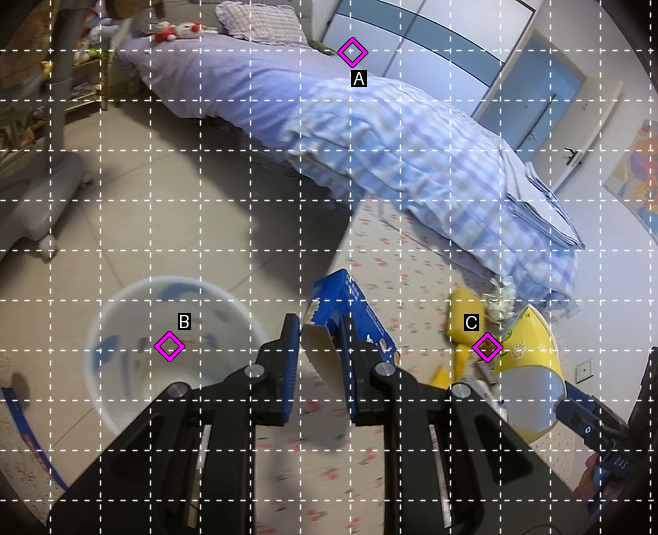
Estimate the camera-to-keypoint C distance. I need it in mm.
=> about 295 mm
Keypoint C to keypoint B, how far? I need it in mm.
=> about 478 mm
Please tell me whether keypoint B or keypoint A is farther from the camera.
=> keypoint A
